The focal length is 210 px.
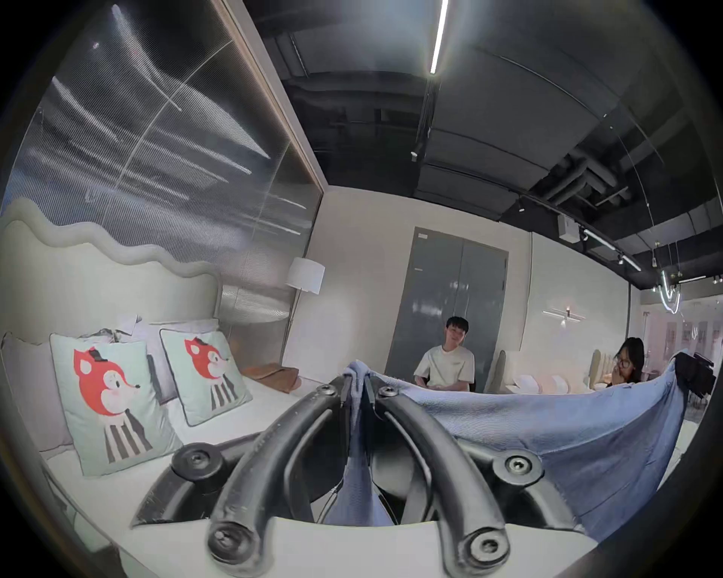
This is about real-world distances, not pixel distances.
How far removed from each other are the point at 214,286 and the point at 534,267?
384.8 centimetres

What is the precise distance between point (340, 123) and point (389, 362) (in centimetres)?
356.9

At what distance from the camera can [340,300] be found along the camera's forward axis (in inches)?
108.05

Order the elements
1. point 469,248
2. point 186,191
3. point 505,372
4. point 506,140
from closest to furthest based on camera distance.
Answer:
1. point 186,191
2. point 506,140
3. point 505,372
4. point 469,248

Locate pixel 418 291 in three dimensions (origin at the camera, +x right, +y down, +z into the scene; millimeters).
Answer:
(731, 29, 2699)

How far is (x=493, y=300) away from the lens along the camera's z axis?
2.588 meters

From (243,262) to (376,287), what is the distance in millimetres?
1655

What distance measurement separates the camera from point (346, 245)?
2.838 meters

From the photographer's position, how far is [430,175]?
226.9 cm

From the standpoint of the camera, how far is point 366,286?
2745 mm

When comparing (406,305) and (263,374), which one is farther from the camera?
(406,305)

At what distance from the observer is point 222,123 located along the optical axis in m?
0.900

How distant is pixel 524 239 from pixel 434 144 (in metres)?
2.108

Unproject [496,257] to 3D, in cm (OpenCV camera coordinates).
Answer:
(191.8, -44.6, 264.6)

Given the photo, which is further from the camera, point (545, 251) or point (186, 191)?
point (545, 251)

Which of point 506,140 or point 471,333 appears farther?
point 471,333

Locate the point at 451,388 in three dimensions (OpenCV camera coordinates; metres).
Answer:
(0.706, 0.792, 1.479)

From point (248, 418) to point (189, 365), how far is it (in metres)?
0.353

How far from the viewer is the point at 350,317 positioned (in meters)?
2.709

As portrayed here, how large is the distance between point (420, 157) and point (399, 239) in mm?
1102

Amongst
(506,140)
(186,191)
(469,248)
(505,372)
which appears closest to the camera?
(186,191)

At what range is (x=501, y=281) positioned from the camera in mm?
2604

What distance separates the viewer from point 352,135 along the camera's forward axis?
9.496 ft
